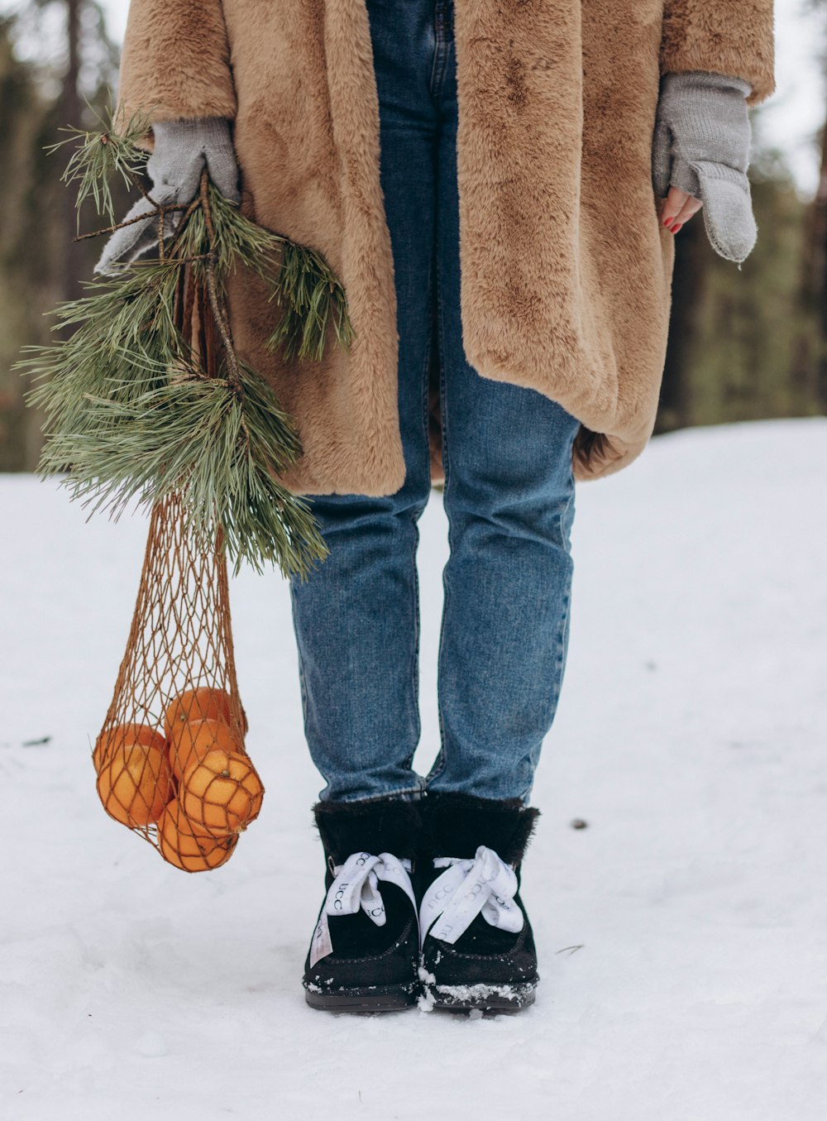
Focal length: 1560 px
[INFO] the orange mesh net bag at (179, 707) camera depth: 154.6cm
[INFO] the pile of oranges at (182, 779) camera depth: 149.7cm
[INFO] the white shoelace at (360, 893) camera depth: 156.0cm
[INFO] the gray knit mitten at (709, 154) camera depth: 152.4cm
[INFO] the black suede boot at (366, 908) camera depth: 155.6cm
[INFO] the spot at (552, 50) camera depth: 146.3cm
